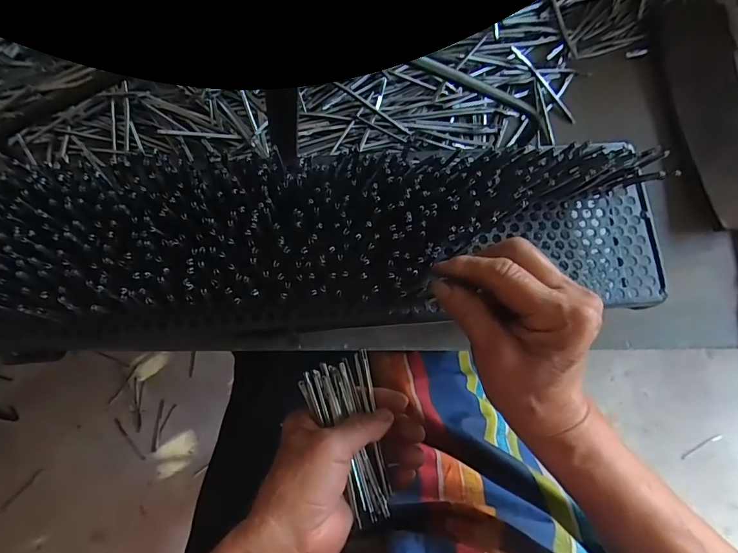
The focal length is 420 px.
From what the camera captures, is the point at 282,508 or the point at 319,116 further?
the point at 319,116

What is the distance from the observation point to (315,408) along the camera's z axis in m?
0.29

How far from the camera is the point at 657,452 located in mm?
1037

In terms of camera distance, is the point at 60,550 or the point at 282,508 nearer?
the point at 282,508

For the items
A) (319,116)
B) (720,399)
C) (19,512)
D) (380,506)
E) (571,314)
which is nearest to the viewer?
(571,314)

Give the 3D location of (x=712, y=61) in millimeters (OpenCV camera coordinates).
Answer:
(368, -233, 499)

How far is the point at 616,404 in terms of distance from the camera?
3.429 feet

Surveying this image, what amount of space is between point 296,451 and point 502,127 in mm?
384

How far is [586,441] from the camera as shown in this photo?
252 mm

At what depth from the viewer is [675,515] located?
0.828 ft

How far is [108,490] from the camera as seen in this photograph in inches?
32.02

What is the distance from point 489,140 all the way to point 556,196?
0.396 feet

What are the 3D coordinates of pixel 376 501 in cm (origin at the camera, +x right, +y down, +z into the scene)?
(0.4, 15.7, 29.3)

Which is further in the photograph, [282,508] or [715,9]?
[715,9]

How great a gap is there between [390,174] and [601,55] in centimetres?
34.8

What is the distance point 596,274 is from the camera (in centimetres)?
36.7

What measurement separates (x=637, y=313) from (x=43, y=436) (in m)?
1.07

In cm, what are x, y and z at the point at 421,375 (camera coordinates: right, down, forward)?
(5.0, 9.9, 42.7)

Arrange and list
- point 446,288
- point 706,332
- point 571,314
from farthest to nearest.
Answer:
1. point 706,332
2. point 446,288
3. point 571,314

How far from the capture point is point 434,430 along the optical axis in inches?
15.22

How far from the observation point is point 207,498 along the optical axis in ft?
1.28

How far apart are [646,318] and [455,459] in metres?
0.25

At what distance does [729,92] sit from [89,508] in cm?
123.0
